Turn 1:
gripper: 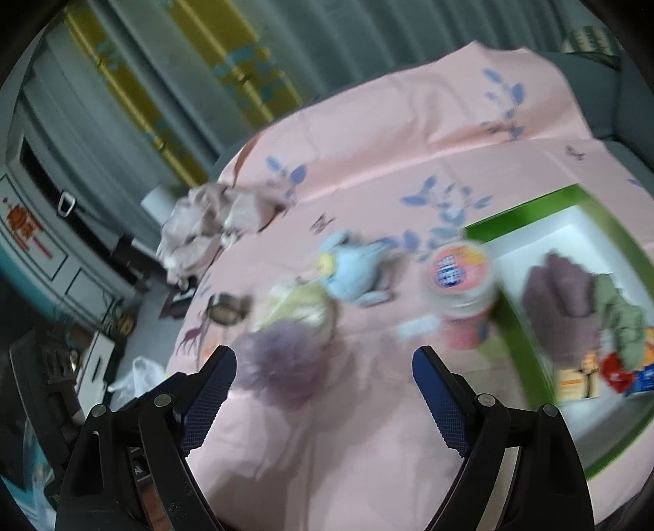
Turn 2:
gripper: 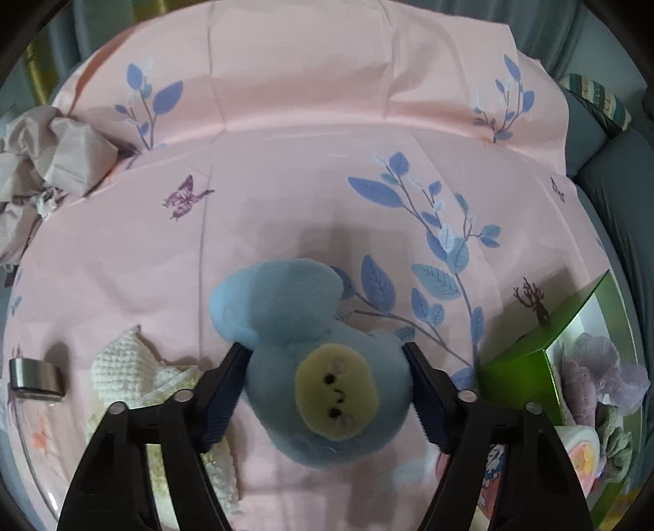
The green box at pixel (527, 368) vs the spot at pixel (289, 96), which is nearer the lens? Of the green box at pixel (527, 368) and the spot at pixel (289, 96), the one in front from the camera's view is the green box at pixel (527, 368).
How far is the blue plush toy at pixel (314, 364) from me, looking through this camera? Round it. The image puts the blue plush toy at pixel (314, 364) at a depth of 0.08 metres.
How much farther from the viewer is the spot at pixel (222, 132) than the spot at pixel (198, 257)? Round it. Compared with the spot at pixel (198, 257), the spot at pixel (222, 132) is farther from the lens by 0.09 metres.
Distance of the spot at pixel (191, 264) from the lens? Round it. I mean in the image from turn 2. As far as I can tell, the spot at pixel (191, 264) is 0.19 metres from the camera.
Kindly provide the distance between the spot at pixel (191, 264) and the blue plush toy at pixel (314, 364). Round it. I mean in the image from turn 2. As the crow flies, the spot at pixel (191, 264) to the blue plush toy at pixel (314, 364) is 0.15 metres.
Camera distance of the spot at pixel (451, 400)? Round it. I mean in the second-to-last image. The spot at pixel (451, 400) lies at roughly 0.07 metres from the camera.
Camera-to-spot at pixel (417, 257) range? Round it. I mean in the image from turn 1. The image puts the spot at pixel (417, 257) at a depth of 0.33 metres.
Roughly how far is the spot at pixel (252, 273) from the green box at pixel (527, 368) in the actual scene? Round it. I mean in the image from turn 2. Measured point to point, the spot at pixel (252, 273) and the green box at pixel (527, 368) are 0.16 metres apart.
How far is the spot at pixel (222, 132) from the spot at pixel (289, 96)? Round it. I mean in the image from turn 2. The spot at pixel (222, 132) and the spot at pixel (289, 96) sit about 0.10 metres from each other.
